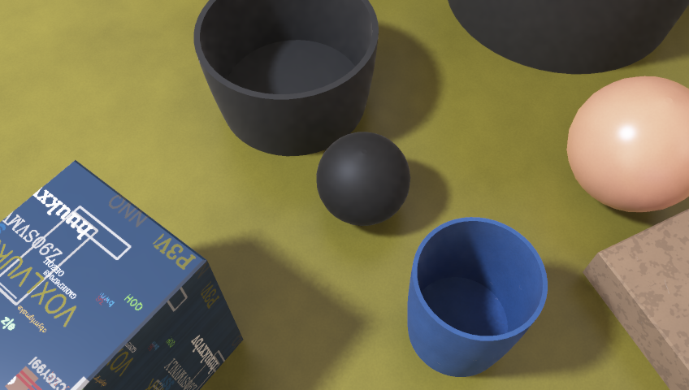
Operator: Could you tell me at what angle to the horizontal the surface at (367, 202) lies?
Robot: approximately 63 deg
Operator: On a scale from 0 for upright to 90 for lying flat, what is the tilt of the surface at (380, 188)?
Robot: approximately 41 deg
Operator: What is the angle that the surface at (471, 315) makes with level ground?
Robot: approximately 0 deg
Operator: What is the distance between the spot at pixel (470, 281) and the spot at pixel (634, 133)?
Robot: approximately 0.085 meters
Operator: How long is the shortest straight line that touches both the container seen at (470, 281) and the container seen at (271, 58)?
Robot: approximately 0.077 meters
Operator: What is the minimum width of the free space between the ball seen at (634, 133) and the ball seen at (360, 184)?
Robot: approximately 0.068 meters
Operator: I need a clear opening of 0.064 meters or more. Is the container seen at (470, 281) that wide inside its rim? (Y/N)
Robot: N
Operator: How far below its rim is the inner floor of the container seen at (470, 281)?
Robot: approximately 0.043 meters
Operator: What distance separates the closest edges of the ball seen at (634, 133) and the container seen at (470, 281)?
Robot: approximately 0.056 meters
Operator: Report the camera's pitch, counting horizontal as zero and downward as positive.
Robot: approximately 58 deg
